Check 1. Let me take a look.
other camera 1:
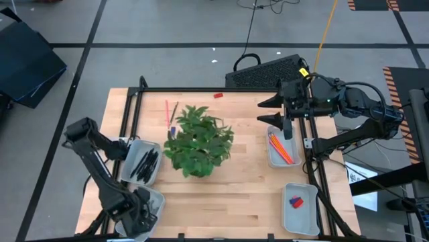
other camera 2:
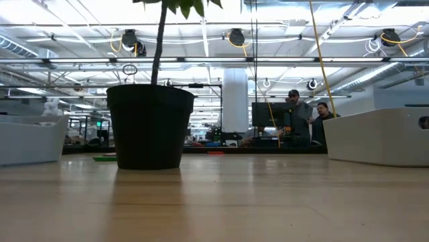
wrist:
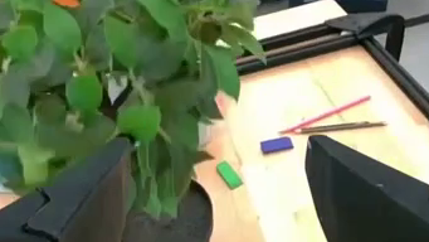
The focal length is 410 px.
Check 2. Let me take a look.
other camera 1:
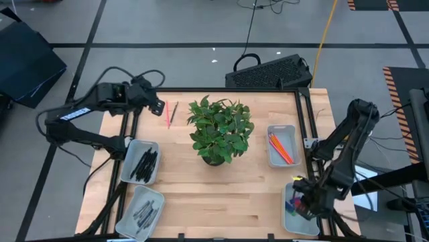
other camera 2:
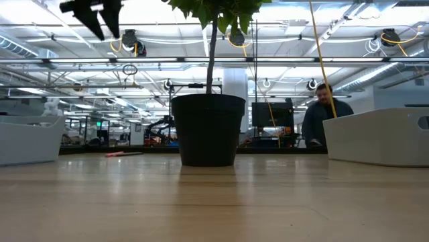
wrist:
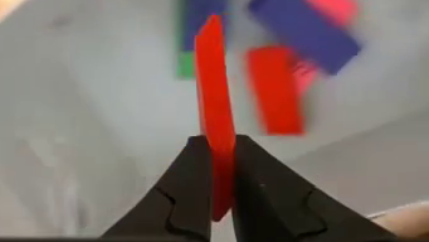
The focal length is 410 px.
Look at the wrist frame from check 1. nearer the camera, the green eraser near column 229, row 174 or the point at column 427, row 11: green eraser near column 229, row 174
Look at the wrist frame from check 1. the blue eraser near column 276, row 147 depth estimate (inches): 26.0
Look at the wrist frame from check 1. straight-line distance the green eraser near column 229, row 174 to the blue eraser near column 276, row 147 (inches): 3.5
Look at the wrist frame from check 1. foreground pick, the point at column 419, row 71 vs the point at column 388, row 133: point at column 388, row 133
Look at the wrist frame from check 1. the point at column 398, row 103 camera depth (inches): 27.3
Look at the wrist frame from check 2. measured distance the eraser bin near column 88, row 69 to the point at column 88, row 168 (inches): 2.2
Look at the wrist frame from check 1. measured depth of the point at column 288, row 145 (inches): 26.0
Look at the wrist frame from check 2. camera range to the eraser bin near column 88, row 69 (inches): 8.8
